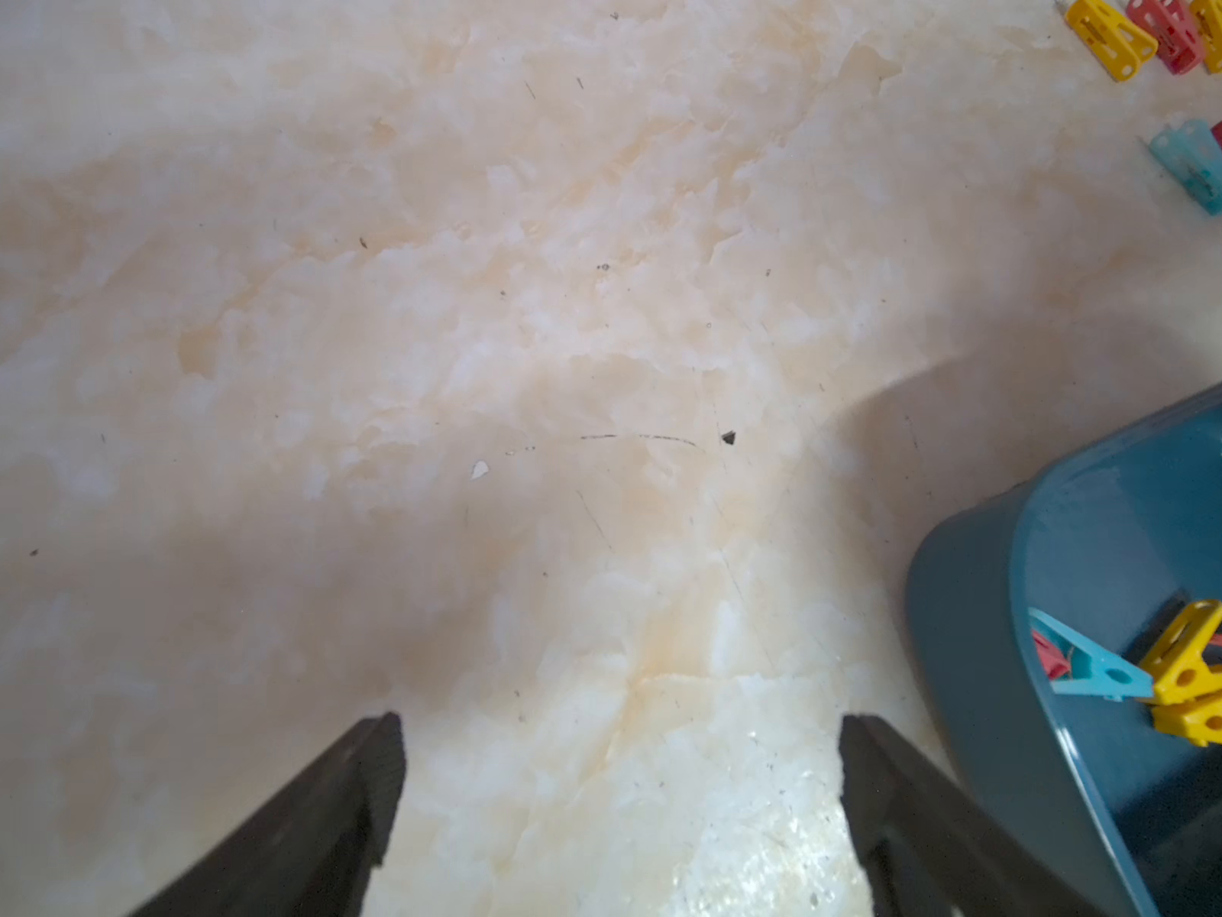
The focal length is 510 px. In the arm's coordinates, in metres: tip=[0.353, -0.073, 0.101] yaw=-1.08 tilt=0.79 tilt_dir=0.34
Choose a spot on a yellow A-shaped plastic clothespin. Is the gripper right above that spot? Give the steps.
Yellow A-shaped plastic clothespin: at (1186, 676)
Where the gripper would land: (572, 689)
Gap right in the picture ≈ 0.248 m
Gap up in the picture ≈ 0.001 m
Picture right, in the arm's axes = (cos(yaw), sin(yaw)) = (cos(-1.08), sin(-1.08)) = (0.471, -0.882)
Picture up, in the arm's axes = (-sin(yaw), cos(yaw)) = (0.882, 0.471)
Move = gap right * picture right + gap up * picture up = 0.248 * (0.471, -0.882) + 0.001 * (0.882, 0.471) = (0.118, -0.218) m
Goal = tip + move = (0.353, -0.073) + (0.118, -0.218) = (0.471, -0.291) m
Distance to move = sqrt(0.118^2 + (-0.218)^2) = 0.248 m
Lined up (within 0.02 m)? 0.248 >= 0.02, so no
